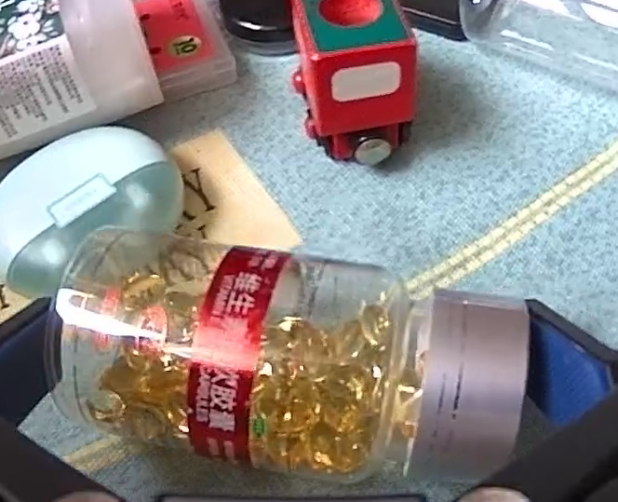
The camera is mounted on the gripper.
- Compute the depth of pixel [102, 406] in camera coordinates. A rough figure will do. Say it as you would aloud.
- thirteen centimetres
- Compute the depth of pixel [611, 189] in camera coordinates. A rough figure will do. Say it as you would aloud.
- nineteen centimetres
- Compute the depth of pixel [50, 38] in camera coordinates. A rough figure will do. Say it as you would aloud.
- seventeen centimetres
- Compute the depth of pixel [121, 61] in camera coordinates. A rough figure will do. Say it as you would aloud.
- eighteen centimetres
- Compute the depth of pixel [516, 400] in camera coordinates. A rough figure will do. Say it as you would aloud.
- twelve centimetres
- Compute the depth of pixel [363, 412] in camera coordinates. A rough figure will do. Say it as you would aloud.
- twelve centimetres
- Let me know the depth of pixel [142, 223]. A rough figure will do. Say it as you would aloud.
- eighteen centimetres
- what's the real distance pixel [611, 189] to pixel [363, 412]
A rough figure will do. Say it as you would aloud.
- twelve centimetres
